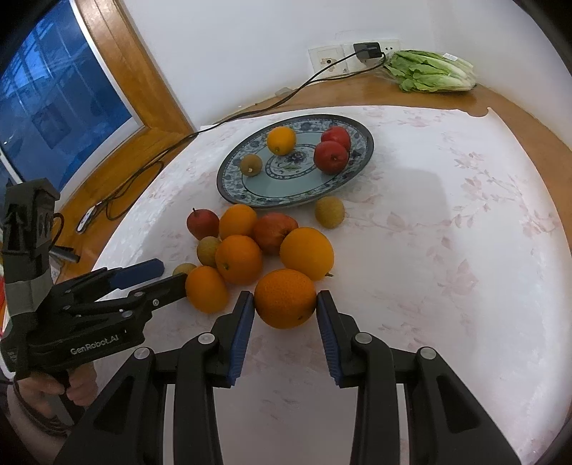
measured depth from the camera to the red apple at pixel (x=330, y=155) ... 18.2cm
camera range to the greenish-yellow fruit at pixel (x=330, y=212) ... 16.0cm
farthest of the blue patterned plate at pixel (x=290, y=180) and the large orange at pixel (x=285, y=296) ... The blue patterned plate
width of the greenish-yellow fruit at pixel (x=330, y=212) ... 2.3cm
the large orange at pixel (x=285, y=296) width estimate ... 3.3cm
